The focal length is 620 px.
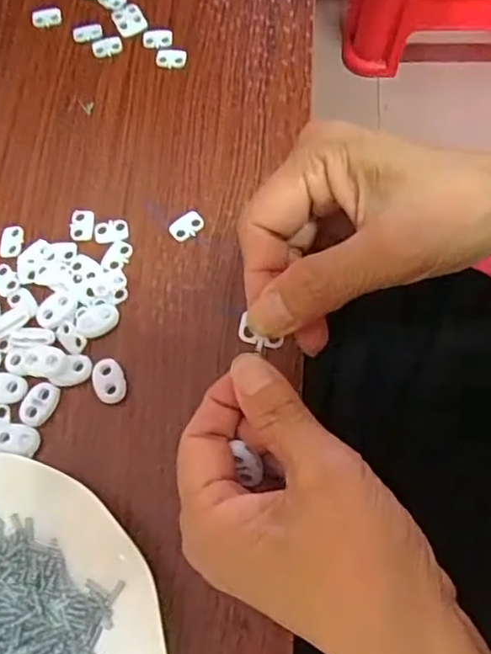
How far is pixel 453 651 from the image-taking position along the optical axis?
0.186m

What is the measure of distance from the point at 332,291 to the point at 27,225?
8.10 inches

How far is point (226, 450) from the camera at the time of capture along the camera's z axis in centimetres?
24.1

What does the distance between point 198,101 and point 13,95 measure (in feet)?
0.384

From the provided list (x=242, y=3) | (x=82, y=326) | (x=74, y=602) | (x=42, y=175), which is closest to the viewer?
(x=74, y=602)

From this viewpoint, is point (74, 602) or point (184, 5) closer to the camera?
point (74, 602)

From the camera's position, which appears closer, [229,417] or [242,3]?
[229,417]

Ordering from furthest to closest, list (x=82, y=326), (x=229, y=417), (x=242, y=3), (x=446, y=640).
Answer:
(x=242, y=3), (x=82, y=326), (x=229, y=417), (x=446, y=640)

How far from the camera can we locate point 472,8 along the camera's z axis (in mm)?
895

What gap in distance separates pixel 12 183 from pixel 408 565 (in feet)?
0.973

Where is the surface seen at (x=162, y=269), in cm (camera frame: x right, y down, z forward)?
(-4.5, -3.1, 34.1)

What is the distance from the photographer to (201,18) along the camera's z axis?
0.397 m

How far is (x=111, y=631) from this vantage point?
265mm

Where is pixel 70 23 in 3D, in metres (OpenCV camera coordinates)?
(-0.115, -0.199, 0.405)

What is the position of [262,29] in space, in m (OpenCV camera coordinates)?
(0.011, -0.193, 0.396)

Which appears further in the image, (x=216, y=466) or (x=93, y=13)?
(x=93, y=13)

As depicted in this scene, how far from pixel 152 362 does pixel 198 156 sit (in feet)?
0.420

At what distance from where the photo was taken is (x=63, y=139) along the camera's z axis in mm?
373

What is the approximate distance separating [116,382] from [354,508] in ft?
0.517

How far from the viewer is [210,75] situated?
385 mm

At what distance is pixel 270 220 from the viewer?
0.241 m

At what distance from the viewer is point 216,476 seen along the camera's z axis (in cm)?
22.9

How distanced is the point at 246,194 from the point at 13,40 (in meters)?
0.193
